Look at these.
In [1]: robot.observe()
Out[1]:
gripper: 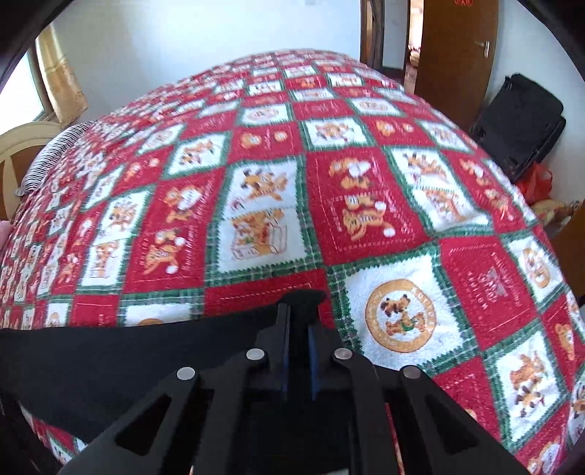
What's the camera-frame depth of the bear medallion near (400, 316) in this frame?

Roughly 13.8 centimeters.

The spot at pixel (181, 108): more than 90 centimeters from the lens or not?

No.

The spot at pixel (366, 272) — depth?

Roughly 16.1 centimeters.

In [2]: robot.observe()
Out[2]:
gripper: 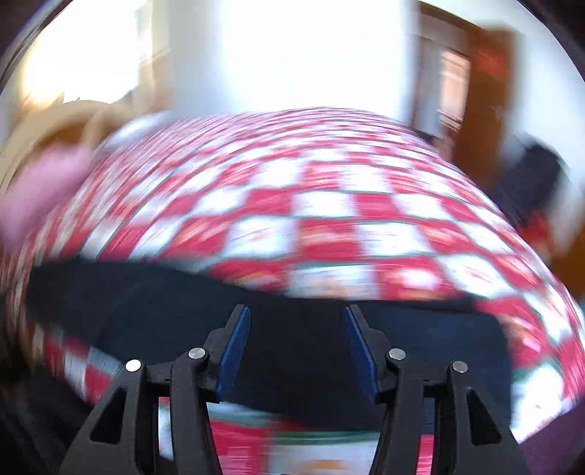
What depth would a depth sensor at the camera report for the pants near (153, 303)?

Roughly 23.3 centimeters.

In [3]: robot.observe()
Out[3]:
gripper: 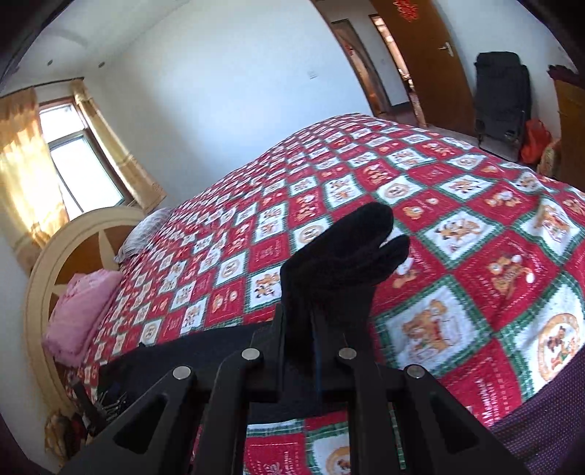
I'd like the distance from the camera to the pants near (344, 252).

Roughly 13.1 centimeters.

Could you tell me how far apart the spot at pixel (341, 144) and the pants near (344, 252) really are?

Roughly 77.8 centimeters.

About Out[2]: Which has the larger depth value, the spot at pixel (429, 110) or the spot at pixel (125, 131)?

The spot at pixel (429, 110).

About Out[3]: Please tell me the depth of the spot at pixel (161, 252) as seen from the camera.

Roughly 87.3 centimeters.

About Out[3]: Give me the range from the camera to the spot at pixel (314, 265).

Roughly 13.2 centimeters.

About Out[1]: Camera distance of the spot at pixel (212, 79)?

Roughly 57.1 centimeters.

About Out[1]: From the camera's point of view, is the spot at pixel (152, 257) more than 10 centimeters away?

Yes.

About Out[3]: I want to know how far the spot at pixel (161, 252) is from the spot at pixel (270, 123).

Roughly 185.6 centimeters.

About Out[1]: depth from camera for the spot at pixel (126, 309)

Roughly 16.0 centimeters.

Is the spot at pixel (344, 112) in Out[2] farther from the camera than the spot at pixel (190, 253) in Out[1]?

Yes.

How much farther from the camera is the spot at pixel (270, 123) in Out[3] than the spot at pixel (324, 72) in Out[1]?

164.7 centimeters.

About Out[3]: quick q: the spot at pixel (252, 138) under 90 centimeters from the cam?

No.

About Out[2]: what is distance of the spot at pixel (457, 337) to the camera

Roughly 15.4 centimeters.

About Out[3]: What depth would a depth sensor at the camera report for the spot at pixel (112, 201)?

Roughly 155.8 centimeters.

